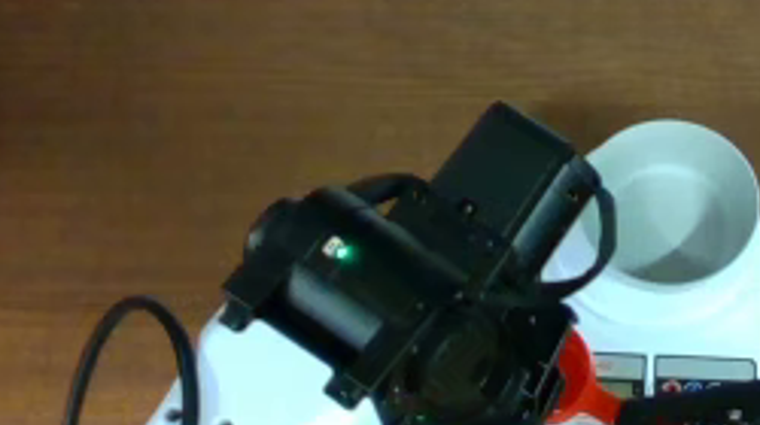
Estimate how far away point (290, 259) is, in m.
0.477
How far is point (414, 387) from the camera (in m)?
0.488
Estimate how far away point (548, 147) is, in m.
0.540
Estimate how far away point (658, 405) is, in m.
0.687
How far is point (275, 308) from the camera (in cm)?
46.8
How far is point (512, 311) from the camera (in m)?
0.653
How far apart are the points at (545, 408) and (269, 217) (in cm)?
20.5
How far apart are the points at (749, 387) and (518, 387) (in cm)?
11.8
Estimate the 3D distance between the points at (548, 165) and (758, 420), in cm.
19.0
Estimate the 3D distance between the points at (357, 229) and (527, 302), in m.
0.180
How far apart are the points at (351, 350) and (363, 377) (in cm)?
1.1
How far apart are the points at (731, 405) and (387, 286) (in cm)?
24.9
